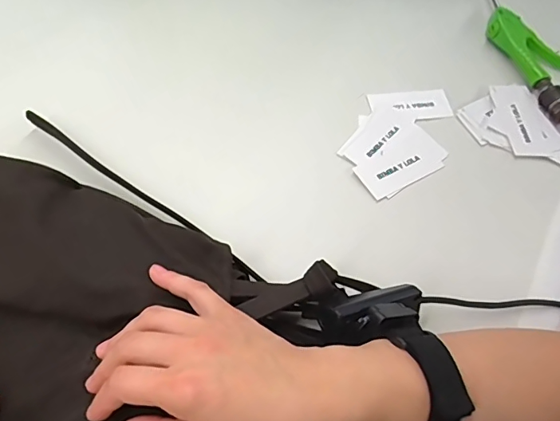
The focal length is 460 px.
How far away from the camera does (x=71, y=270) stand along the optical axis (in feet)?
0.986

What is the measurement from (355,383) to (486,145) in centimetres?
31.8

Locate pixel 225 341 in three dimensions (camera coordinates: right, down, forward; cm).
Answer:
(-3.1, 7.3, 25.2)

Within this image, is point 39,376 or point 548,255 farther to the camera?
point 548,255

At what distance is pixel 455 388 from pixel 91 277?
23.5 centimetres

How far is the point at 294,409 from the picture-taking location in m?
0.239

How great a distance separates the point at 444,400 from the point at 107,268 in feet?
0.740

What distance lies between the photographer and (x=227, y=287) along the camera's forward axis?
1.052ft

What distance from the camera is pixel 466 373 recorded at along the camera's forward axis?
0.865ft

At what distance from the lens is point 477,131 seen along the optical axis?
47.6 cm

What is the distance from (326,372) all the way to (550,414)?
130 millimetres

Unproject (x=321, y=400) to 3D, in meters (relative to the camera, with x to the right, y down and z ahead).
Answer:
(0.022, 0.102, 0.242)

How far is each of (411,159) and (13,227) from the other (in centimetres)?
34.5

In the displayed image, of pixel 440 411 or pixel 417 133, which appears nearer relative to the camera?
pixel 440 411

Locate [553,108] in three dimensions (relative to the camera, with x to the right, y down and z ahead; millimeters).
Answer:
(292, -108, 500)

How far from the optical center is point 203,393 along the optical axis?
0.752 ft

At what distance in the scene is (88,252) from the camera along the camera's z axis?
309 millimetres

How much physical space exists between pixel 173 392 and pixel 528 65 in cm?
52.1

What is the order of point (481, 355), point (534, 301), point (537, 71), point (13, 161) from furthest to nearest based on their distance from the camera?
point (537, 71), point (534, 301), point (13, 161), point (481, 355)

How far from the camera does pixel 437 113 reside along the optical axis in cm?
49.2

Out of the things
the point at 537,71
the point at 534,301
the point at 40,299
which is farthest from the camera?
the point at 537,71

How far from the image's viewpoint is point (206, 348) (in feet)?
0.808

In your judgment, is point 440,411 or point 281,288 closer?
point 440,411
